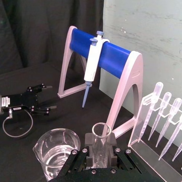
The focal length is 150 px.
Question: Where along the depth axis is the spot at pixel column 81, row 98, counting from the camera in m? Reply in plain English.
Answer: Looks like 0.630 m.

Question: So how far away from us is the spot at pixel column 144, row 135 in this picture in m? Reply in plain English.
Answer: It's about 0.486 m away.

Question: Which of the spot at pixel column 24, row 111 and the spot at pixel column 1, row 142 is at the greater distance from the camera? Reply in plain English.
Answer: The spot at pixel column 24, row 111 is the more distant one.

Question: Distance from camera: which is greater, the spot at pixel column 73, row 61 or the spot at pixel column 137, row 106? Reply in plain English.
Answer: The spot at pixel column 73, row 61 is farther.

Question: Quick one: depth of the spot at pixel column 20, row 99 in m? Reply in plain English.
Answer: Roughly 0.431 m from the viewpoint.

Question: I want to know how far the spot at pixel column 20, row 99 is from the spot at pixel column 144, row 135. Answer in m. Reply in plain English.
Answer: About 0.403 m, straight-line.

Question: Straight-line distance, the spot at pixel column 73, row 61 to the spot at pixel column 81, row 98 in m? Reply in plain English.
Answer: 0.396 m

